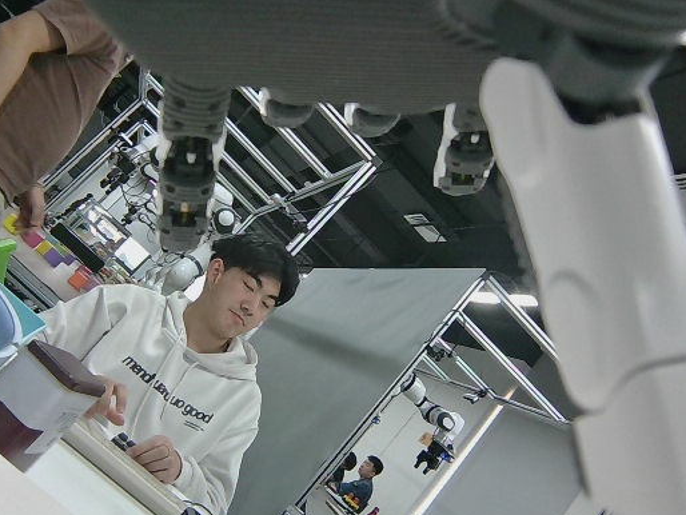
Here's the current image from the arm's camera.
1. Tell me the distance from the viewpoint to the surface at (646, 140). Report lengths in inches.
About 2.8 in from the camera.
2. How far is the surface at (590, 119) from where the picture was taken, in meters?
It's 0.074 m away.
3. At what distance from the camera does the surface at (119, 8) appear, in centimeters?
Estimated at 8.2 cm.
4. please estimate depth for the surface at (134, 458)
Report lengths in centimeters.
101.1 cm or so.
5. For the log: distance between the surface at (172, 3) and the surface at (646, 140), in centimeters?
Approximately 6.1 cm.
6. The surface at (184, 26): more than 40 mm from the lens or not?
Yes.
